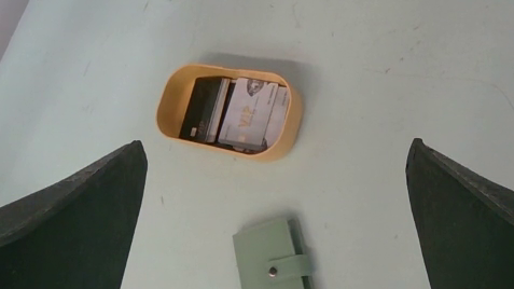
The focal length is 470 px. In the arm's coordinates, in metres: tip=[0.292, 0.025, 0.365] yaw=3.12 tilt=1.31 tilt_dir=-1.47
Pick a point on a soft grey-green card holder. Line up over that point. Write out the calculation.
Soft grey-green card holder: pixel (274, 263)
Spot straight below the gripper: (433, 244)
Offset right in the picture ≈ -0.161 m
Offset up in the picture ≈ -0.013 m
Picture right, in the arm's axes = (cos(yaw), sin(yaw)) = (cos(3.12), sin(3.12)) = (-1.000, 0.022)
Picture up, in the arm's axes = (-sin(yaw), cos(yaw)) = (-0.022, -1.000)
Move = offset right × picture right + offset up × picture up = -0.161 × (-1.000, 0.022) + (-0.013) × (-0.022, -1.000) = (0.161, 0.009) m
Goal = tip + move = (0.292, 0.025) + (0.161, 0.009) = (0.453, 0.034) m
Distance to move = √(0.161² + 0.009²) = 0.161 m
Lined up before moving (within 0.02 m)? 0.161 ≥ 0.02, so no
